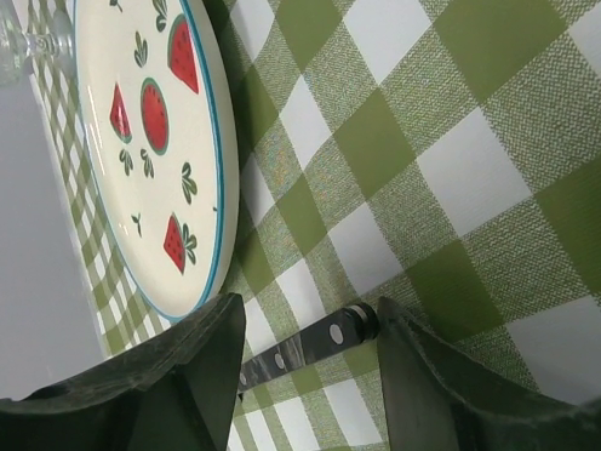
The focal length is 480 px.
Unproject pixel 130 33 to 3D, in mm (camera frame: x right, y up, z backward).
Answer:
(-93, 105, -270)

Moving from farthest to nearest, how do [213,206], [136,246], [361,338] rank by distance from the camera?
[136,246], [213,206], [361,338]

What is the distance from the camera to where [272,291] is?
0.690 feet

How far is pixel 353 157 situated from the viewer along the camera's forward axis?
151 millimetres

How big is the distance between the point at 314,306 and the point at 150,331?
251 mm

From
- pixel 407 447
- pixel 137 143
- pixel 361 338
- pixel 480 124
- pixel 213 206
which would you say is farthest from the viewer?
pixel 137 143

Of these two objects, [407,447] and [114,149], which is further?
[114,149]

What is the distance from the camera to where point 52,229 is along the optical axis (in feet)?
1.770

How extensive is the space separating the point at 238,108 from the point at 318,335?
10.0 cm

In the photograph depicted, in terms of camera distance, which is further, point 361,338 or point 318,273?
point 318,273

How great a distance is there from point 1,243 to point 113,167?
25.5 centimetres

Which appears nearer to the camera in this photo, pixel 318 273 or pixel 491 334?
pixel 491 334

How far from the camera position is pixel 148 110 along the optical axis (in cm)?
27.3

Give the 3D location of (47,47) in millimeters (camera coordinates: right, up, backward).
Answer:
(-213, 149, -416)

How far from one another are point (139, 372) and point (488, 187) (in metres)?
0.088

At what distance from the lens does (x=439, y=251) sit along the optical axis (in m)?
0.130

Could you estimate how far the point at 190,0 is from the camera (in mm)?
182

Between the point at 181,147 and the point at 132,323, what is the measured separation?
9.86 inches

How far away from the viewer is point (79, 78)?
0.327 meters

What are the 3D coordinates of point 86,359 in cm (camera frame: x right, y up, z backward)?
(-22.3, -14.0, -49.5)

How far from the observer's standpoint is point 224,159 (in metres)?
0.185

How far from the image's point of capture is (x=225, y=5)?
0.196m

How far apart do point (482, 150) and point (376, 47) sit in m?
0.045
